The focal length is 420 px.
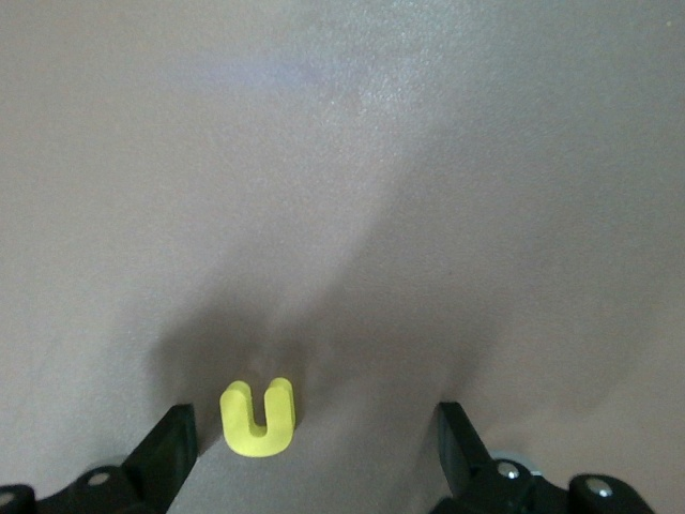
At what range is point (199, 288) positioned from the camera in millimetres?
140

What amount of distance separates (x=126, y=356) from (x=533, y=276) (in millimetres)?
142

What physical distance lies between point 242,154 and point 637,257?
0.446ft

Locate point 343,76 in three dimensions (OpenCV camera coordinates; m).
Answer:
(-0.001, -0.058, 0.132)

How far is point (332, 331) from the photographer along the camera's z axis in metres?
0.141

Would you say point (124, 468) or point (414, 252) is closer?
point (124, 468)

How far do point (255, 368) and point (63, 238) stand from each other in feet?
0.257

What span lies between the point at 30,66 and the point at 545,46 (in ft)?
0.544

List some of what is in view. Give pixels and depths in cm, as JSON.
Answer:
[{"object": "yellow letter", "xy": [257, 441], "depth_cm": 13.8}]

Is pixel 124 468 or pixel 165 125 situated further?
pixel 165 125

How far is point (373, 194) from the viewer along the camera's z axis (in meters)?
0.136

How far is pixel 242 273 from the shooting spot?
0.139 m

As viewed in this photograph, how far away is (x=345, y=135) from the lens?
0.134 meters

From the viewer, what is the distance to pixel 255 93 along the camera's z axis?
13.3cm

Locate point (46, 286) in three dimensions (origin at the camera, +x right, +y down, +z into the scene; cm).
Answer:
(-10.2, 0.9, 14.0)

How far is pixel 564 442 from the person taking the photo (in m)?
0.145

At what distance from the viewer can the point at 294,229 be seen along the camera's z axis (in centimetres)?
13.8

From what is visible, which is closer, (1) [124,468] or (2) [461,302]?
(1) [124,468]
